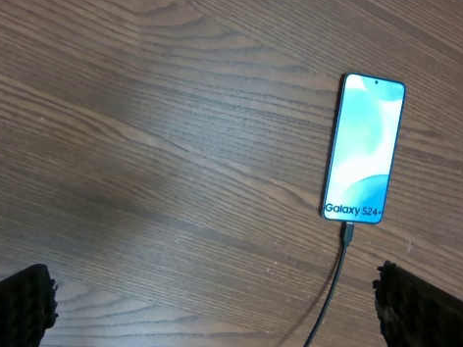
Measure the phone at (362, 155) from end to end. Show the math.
True size ~ 15.5 cm
Edges: (352, 221), (375, 77)
Size in pixels = sqrt((375 - 352)**2 + (221 - 77)**2) = 146 px
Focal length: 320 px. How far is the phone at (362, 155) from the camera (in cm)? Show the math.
Depth = focal length * true size / size in pixels = 320 * 15.5 / 146 = 34.0 cm
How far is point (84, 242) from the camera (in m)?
0.304
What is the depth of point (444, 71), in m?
0.361
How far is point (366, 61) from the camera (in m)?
0.340
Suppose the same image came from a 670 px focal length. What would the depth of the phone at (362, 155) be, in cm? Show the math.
Depth = focal length * true size / size in pixels = 670 * 15.5 / 146 = 71.1 cm
